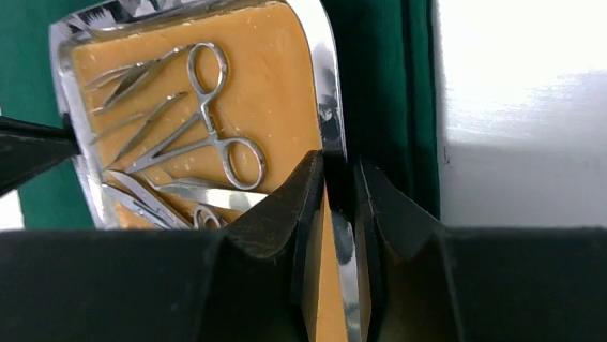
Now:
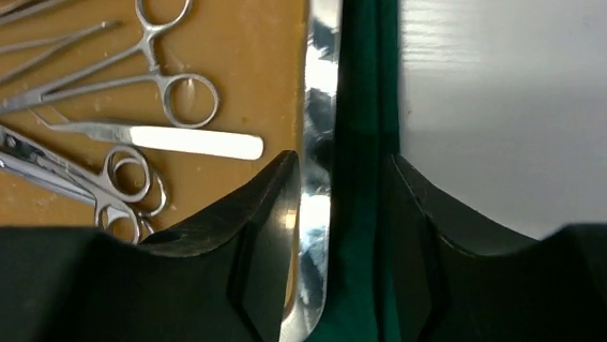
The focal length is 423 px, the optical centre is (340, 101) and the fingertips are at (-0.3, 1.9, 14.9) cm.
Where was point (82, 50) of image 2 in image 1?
[169, 117]
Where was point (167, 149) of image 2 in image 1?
[232, 208]
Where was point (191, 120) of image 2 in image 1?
[246, 181]
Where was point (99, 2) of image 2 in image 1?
[169, 75]
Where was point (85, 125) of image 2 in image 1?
[176, 186]
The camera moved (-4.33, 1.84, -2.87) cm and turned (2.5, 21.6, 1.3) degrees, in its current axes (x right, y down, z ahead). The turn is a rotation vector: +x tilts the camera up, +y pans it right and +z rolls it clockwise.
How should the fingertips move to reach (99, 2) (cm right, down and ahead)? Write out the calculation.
Match in image 1: (169, 75)
Lens distortion: small
With the camera's turn undone = (169, 75) rotated by (-2.5, -21.6, -1.3) degrees = (-63, 96)
Disparity in x = -63 - 99 = -162 px
Pixels from centre = -63 - 340 = -403 px
Depth = (focal length * move right - pixels from centre * move ahead) / disparity = (423 * (-4.33) - (-403) * (-2.87)) / (-162) = (-1831.59 - 1156.61) / (-162) = -2988.2 / (-162) = 18.4 cm
Right of the camera: about -10.6 cm
Down from the camera: about -4.4 cm
From the fingertips = (right, down, depth) - fingertips = (-10.6, -4.4, 18.4) - (-0.3, 1.9, 14.9) = (-10.3, -6.3, 3.5) cm
Between the fingers? no
